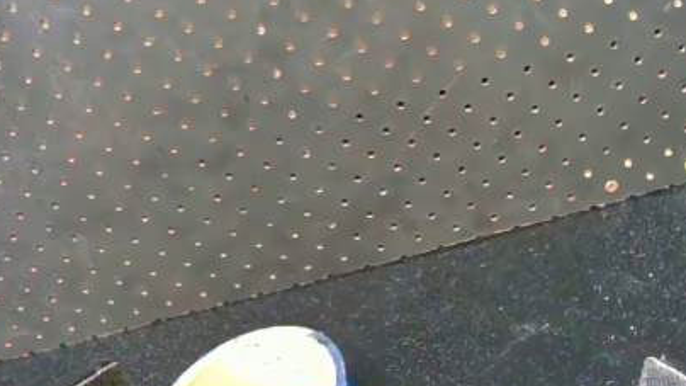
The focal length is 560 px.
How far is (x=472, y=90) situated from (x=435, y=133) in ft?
0.111

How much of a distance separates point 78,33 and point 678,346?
0.356 meters

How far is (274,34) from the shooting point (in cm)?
32.0

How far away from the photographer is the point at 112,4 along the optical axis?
12.54 inches

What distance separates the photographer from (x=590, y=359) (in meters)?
0.258

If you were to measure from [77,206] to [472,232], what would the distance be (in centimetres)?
26.1

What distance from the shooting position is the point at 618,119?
326 millimetres

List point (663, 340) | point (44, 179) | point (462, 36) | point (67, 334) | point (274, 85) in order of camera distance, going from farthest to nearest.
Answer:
point (67, 334) → point (44, 179) → point (274, 85) → point (462, 36) → point (663, 340)

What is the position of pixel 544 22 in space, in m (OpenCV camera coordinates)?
(0.114, -0.096, 0.306)

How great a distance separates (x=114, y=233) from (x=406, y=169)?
0.202m

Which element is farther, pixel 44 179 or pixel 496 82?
pixel 44 179

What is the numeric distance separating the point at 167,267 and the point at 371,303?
0.149 m

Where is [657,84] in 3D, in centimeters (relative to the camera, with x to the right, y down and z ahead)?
(18.7, -6.5, 31.6)

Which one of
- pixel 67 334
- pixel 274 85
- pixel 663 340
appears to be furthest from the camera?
pixel 67 334

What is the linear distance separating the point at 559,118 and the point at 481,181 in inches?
2.39

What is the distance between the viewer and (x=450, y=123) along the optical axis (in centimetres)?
33.5

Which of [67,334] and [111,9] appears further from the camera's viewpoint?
[67,334]

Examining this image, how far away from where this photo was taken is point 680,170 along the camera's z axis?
33.6 centimetres

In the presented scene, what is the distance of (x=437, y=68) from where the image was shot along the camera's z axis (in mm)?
321

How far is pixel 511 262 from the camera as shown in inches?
13.15

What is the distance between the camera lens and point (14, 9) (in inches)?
12.76

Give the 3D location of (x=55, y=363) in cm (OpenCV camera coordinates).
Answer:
(-20.1, 12.0, 40.4)

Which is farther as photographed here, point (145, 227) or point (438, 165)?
point (145, 227)
